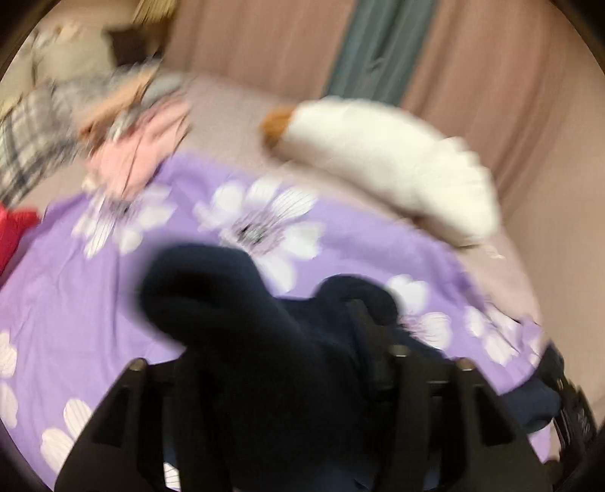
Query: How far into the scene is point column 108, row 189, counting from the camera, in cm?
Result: 31.4
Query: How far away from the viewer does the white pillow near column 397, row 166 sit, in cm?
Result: 36.6
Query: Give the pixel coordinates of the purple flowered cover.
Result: column 113, row 302
